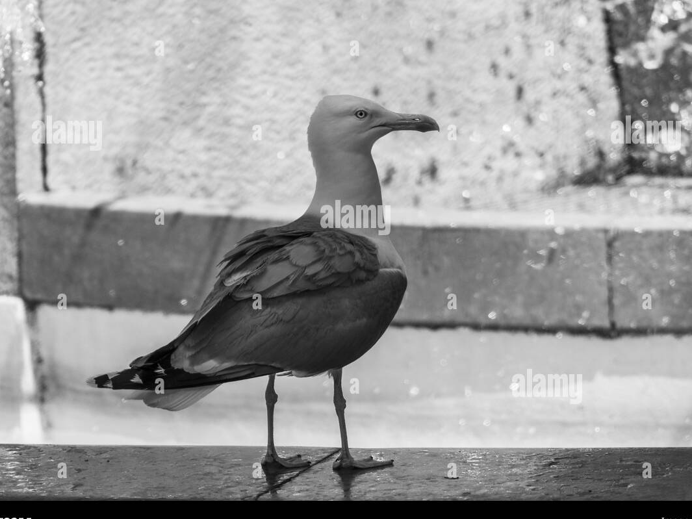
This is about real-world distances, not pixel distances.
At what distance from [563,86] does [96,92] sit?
2.06 m

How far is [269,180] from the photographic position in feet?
15.6

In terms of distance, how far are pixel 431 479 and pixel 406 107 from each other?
2.21 metres

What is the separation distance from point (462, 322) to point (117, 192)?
163 cm

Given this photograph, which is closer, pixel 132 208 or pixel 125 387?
pixel 125 387

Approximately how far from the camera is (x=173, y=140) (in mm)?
4755

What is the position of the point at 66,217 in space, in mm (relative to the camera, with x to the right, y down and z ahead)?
(-1232, -186, 4712)

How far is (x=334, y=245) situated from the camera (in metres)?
2.88

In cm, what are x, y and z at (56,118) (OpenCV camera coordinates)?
(-128, -63, 474)

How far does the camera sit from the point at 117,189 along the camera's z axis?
478cm

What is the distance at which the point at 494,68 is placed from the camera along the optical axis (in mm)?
4704

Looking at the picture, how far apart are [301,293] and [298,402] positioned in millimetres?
1931

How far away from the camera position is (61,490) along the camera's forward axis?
2.80 metres

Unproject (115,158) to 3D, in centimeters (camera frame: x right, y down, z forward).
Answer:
(-103, -45, 476)

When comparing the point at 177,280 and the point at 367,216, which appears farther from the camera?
the point at 177,280

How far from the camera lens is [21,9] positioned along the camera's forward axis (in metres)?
4.77

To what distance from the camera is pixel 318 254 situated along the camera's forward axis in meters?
2.86

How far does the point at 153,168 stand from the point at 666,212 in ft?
7.42

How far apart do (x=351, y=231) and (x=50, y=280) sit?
2137 mm

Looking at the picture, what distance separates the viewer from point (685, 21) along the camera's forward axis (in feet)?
15.6
